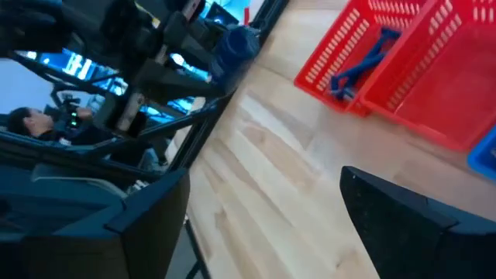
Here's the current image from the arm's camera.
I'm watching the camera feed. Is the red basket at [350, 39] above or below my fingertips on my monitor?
above
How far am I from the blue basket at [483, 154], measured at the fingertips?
190 mm
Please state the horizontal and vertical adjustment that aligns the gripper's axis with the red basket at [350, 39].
right: 143 mm, up: 64 mm
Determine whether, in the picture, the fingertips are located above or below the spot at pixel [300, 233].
above
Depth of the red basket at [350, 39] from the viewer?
371 mm
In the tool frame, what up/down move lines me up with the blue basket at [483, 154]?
down: 23 mm
